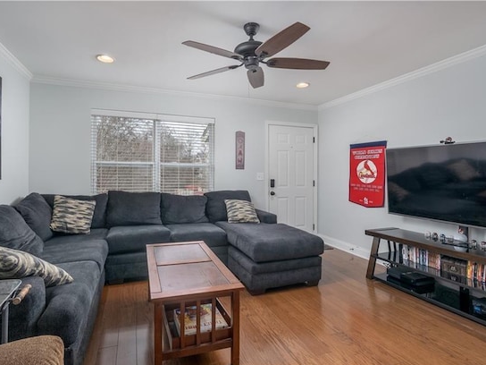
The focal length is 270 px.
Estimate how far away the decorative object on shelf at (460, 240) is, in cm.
266.2
